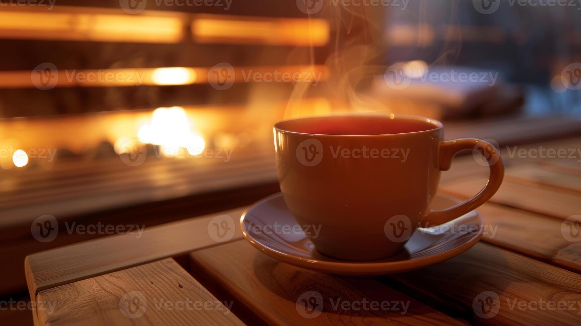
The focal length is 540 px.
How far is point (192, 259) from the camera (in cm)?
34.6
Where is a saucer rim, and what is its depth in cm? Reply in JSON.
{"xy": [360, 265], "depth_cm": 27.8}
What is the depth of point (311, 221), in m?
0.319
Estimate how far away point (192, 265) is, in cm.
34.8
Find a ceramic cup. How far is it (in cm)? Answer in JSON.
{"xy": [370, 179], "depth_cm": 29.8}
